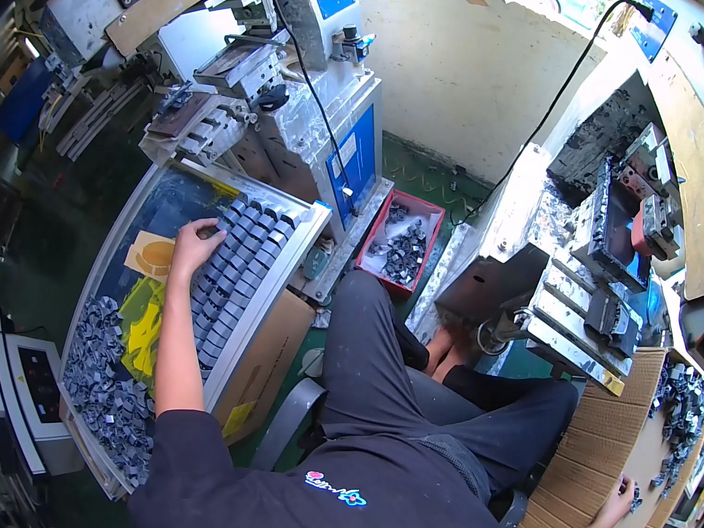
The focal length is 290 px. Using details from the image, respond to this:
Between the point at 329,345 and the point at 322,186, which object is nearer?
the point at 329,345

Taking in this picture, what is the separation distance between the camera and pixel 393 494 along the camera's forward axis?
209 millimetres

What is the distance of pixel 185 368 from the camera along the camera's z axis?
35.0cm

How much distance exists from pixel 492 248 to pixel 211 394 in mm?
606

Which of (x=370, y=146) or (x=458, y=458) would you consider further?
(x=370, y=146)

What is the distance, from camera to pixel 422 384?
2.016ft

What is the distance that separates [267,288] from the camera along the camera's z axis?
1.644 feet

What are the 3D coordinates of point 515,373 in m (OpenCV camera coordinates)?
(0.686, 0.460, 0.997)

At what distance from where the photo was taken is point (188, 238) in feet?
1.459

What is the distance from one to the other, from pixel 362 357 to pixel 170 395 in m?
0.370

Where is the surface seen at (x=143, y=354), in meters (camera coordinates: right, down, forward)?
(-0.490, 0.208, 0.513)

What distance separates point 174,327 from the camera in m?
0.372

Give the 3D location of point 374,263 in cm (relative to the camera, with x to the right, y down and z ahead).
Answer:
(8.7, -0.3, 111.6)

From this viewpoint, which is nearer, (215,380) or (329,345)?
(215,380)

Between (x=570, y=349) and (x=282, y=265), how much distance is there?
0.472 meters

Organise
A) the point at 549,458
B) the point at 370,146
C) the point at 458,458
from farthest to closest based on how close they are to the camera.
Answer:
the point at 370,146 > the point at 549,458 > the point at 458,458

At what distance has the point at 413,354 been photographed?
81.5cm

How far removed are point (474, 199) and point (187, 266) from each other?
4.275 feet

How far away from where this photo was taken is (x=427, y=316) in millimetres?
1019

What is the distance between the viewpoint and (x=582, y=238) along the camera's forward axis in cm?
31.7

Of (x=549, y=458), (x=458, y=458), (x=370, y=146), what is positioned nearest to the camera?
(x=458, y=458)

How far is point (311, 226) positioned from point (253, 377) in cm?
48.3

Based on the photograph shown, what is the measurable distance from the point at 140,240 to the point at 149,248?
0.051 m
